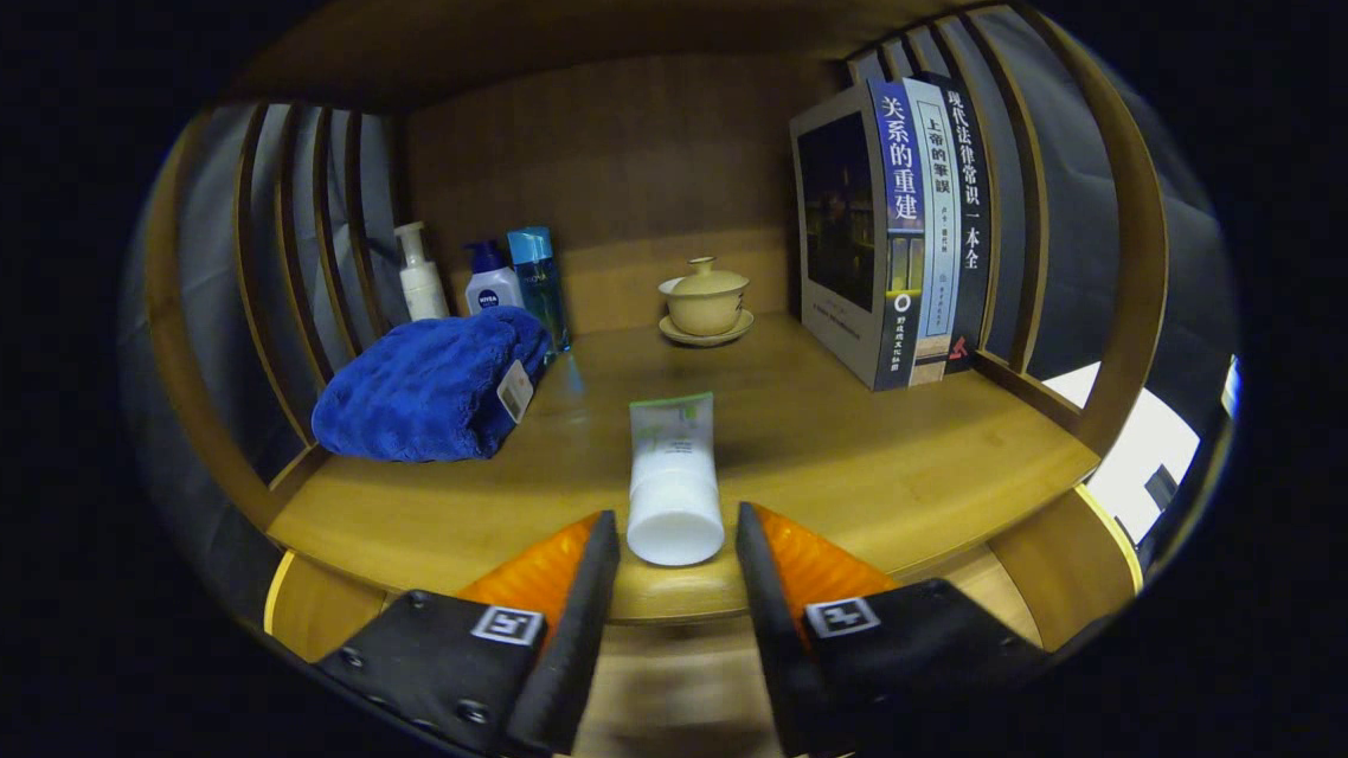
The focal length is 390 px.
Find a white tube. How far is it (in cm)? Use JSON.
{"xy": [674, 483], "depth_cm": 15.2}
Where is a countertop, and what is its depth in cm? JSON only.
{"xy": [855, 474], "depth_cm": 20.0}
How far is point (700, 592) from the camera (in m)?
0.139
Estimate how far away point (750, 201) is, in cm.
39.5
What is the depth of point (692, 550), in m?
0.144
